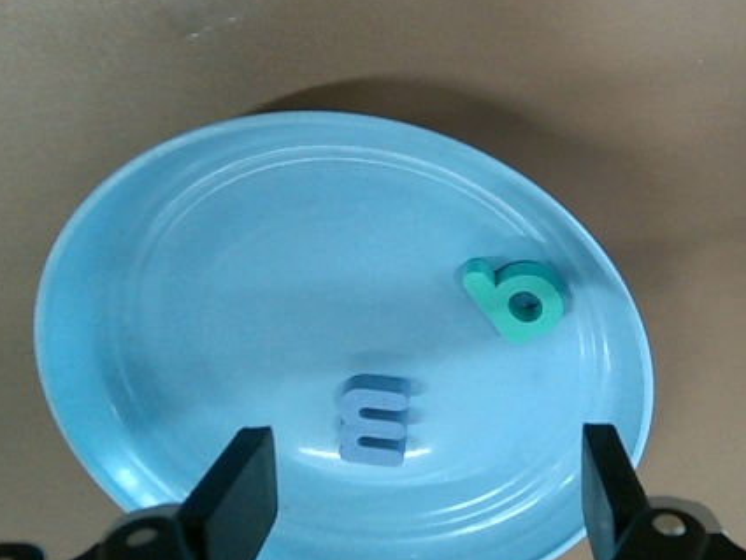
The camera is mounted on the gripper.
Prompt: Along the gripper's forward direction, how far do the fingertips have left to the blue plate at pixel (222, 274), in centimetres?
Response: roughly 6 centimetres

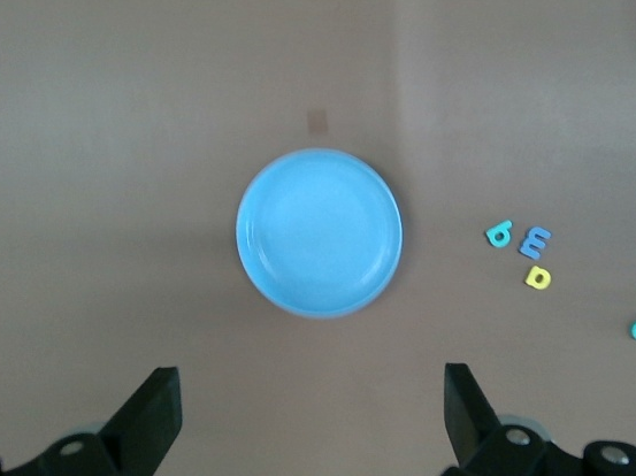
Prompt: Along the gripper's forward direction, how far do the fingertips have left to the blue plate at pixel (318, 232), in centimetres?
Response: roughly 38 centimetres

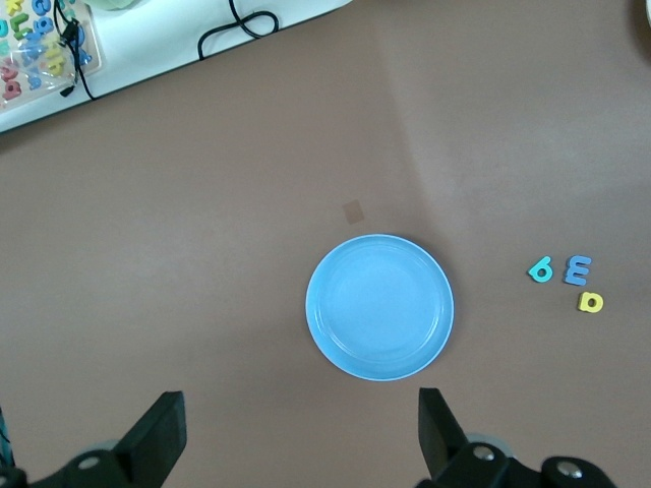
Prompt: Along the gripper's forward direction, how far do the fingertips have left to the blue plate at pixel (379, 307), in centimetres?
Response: roughly 38 centimetres

